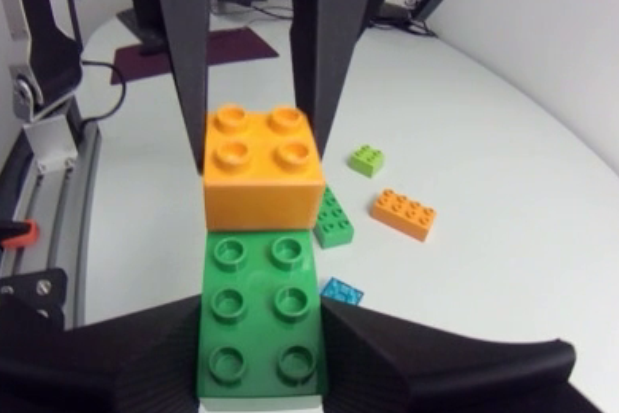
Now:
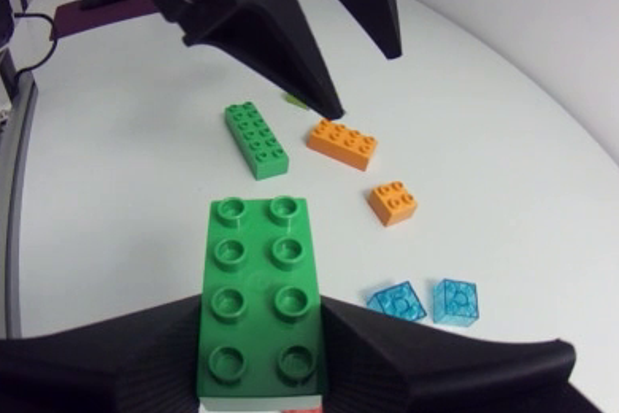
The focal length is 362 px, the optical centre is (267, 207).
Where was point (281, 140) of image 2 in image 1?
[347, 210]
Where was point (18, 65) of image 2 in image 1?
[84, 114]
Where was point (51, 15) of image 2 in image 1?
[111, 60]
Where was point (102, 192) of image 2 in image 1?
[171, 251]
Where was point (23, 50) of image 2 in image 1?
[84, 91]
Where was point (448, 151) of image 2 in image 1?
[500, 220]
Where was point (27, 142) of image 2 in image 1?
[93, 190]
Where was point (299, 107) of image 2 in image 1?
[362, 175]
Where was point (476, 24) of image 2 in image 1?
[525, 81]
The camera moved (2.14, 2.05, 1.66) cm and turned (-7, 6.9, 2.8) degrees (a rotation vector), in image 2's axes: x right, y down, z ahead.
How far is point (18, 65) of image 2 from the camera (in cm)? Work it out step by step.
Match in image 1: (84, 114)
Lens distortion: too large to triangulate
Depth by eye ≈ 48.3 cm
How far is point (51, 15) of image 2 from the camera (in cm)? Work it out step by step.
Match in image 1: (111, 60)
Lens distortion: too large to triangulate
Depth by eye ≈ 64.6 cm
